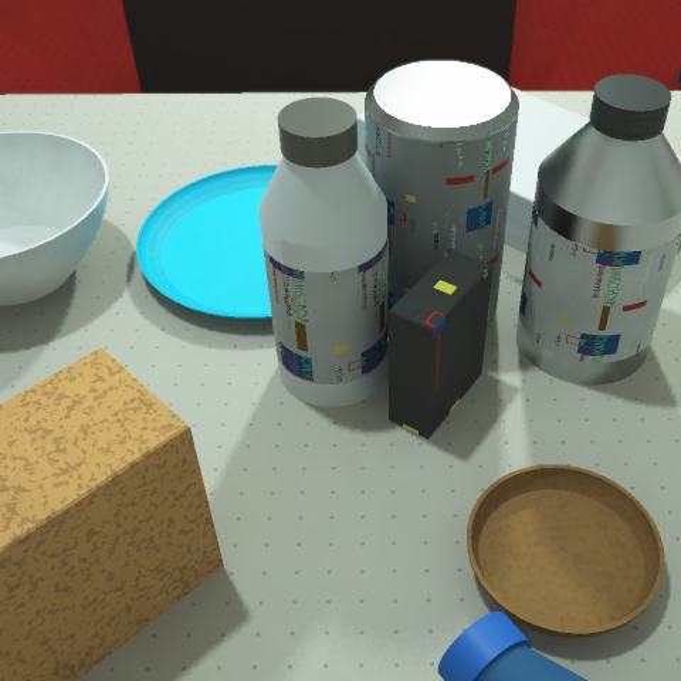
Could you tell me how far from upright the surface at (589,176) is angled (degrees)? 37
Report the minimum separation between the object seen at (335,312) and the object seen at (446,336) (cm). 1.5
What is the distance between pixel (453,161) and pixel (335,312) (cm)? 7.9
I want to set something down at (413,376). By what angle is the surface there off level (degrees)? 90
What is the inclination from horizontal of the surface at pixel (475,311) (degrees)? 90
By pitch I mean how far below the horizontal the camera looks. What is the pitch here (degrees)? 44
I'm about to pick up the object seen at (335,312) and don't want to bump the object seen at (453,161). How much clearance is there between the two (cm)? 0.6
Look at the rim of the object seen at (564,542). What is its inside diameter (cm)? 7.2
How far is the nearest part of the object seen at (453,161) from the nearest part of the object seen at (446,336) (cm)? 0.4
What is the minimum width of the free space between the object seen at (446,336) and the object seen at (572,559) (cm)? 4.2
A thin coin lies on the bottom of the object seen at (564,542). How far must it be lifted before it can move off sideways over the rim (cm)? 1.0
